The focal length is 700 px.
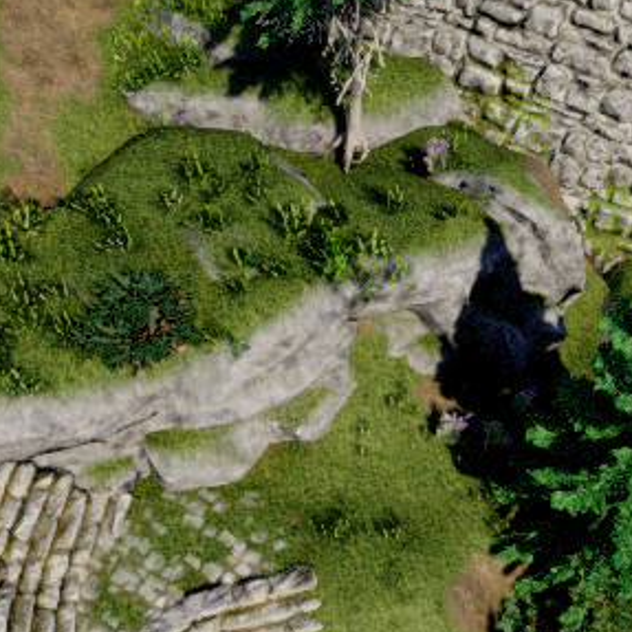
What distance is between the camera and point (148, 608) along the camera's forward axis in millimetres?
10844

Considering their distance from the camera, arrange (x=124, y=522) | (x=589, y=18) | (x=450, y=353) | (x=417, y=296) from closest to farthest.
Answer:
(x=124, y=522) → (x=417, y=296) → (x=450, y=353) → (x=589, y=18)

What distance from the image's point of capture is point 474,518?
12.4 meters

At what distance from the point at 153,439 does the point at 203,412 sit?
138 cm

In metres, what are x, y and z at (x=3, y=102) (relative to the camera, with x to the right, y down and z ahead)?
(-6.44, -4.23, 15.28)

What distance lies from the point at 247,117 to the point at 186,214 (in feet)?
10.6

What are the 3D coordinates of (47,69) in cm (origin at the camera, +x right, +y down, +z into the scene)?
(-582, -515, 1620)

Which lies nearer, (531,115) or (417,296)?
(417,296)

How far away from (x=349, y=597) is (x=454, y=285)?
19.6 ft

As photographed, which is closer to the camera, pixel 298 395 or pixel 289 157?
pixel 298 395

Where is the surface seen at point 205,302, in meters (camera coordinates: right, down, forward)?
(-1.91, -0.14, 12.32)

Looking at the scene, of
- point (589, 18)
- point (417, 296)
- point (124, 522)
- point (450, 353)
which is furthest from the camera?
point (589, 18)

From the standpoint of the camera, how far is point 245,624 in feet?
35.4

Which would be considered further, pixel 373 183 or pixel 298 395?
pixel 373 183

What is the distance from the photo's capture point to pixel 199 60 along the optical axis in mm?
16334

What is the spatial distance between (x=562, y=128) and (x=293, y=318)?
800cm

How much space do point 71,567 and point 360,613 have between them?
4.95m

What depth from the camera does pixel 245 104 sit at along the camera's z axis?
52.2ft

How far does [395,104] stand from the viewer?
1585 centimetres

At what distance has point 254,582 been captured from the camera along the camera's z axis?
11170 millimetres

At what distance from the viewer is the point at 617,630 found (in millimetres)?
11520

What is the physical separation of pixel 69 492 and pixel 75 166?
23.2ft

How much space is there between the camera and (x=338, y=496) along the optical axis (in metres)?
12.3
